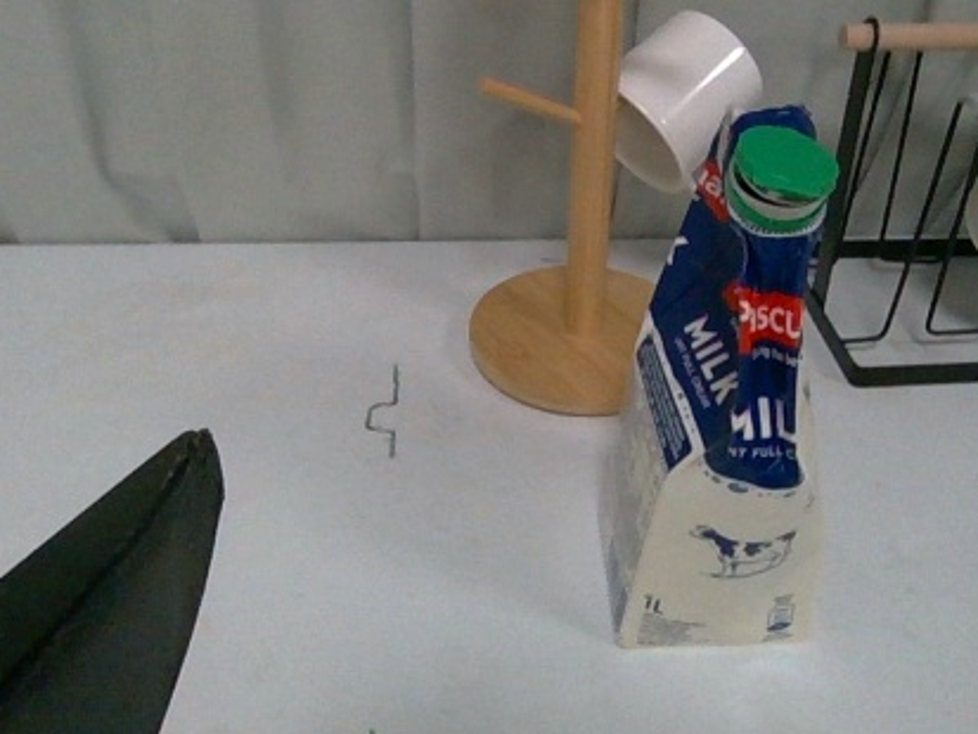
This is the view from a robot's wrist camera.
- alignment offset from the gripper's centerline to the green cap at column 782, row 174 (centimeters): right by 7.0 / down by 4.7
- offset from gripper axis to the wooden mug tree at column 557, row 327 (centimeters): right by 2.2 / down by 22.9
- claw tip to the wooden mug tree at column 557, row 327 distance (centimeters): 41.4
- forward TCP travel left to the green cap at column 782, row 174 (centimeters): 16.2
